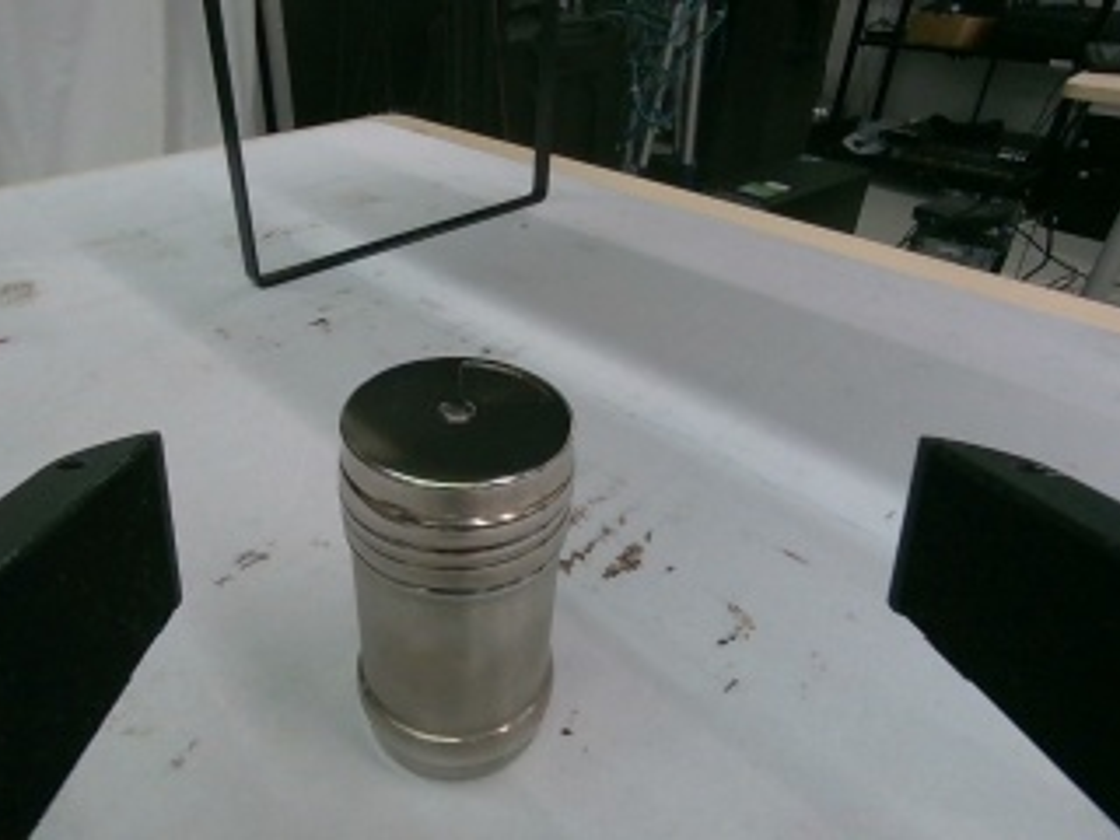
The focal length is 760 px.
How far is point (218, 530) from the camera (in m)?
0.22
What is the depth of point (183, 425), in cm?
26.6
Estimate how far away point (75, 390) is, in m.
0.29
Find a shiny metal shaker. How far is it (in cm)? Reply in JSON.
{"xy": [453, 428], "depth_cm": 12.6}
